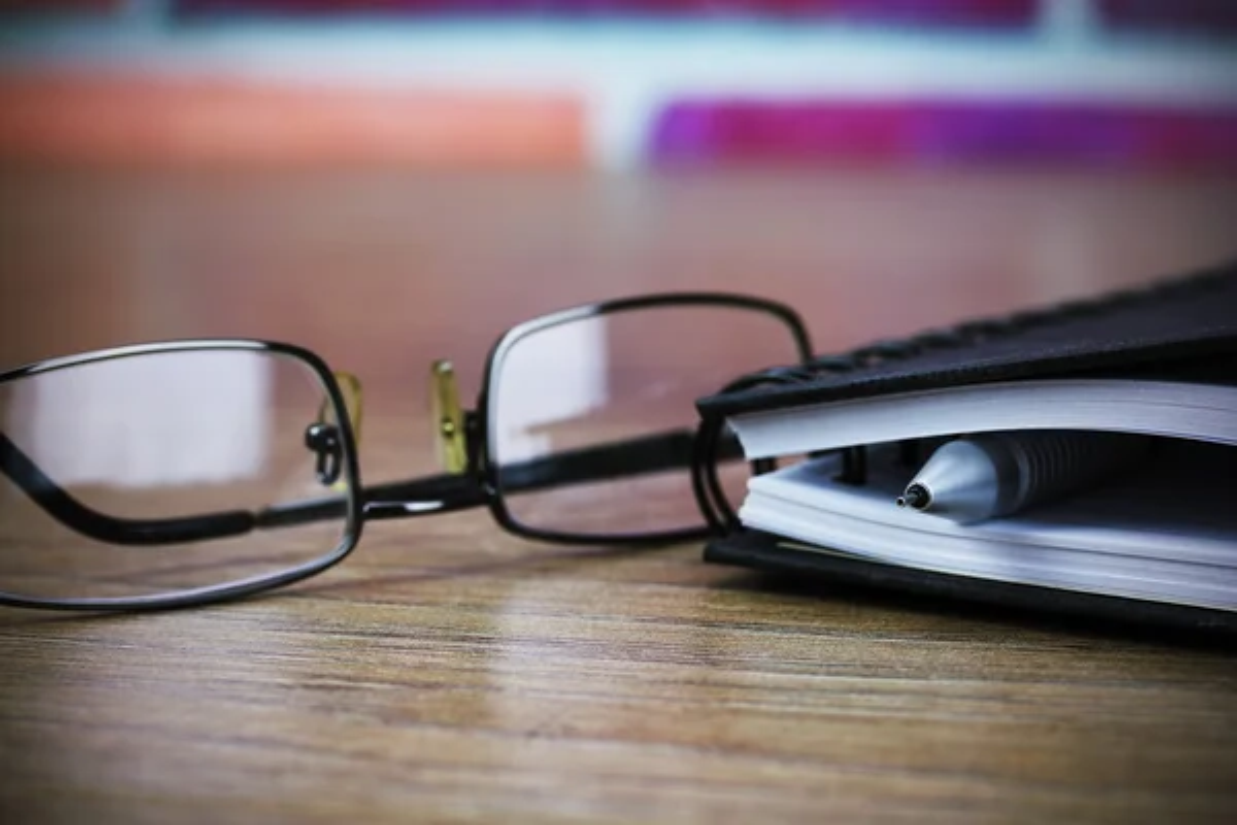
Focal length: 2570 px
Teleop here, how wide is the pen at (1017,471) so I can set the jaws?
The pen at (1017,471): about 1.0cm.
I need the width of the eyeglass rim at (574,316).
Just about 5.1cm.
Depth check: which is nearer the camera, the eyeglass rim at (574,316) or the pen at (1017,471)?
The pen is the nearer one.
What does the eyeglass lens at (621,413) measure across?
Close to 5.4cm.
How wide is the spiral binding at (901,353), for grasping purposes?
About 2.1cm across.
